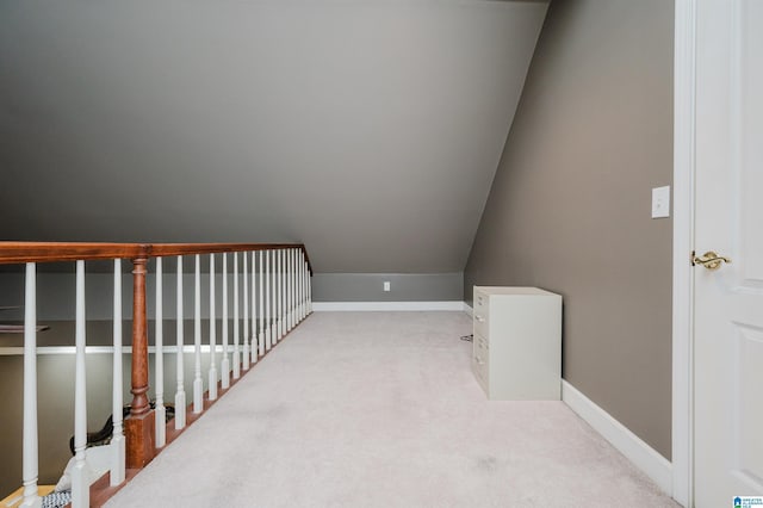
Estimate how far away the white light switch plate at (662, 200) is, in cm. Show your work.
Opposite edges: (661, 186), (660, 218)
Real span ≈ 11.0 cm
Apparent span = √((661 − 660)² + (218 − 186)²) = 32 px
Focal length ≈ 360 px
Distance = focal length × real span / apparent span = 360 × 11.0 / 32 = 123.8 cm
